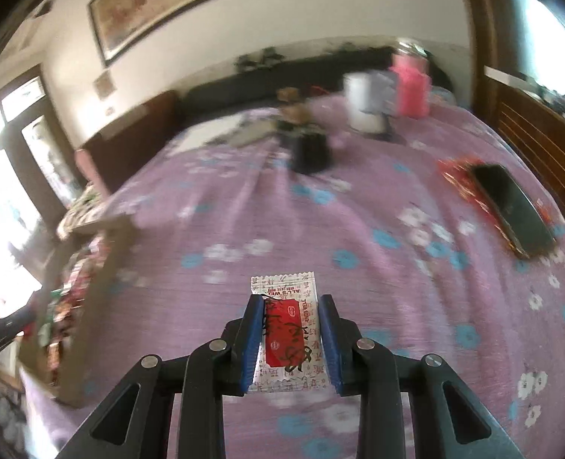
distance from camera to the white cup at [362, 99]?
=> About 32.2 cm from the camera.
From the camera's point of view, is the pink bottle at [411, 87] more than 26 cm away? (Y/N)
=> Y.
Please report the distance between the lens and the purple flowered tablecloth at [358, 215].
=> Roughly 23.1 cm.
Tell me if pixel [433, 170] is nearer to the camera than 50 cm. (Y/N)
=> Y.
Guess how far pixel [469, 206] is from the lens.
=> Estimated at 19.6 cm.
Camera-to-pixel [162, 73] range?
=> The camera is 143.8 cm from pixel [162, 73].
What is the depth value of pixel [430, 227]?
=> It's roughly 19.6 cm from the lens.
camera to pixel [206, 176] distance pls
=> Pixel [206, 176] sits about 38.3 cm away.
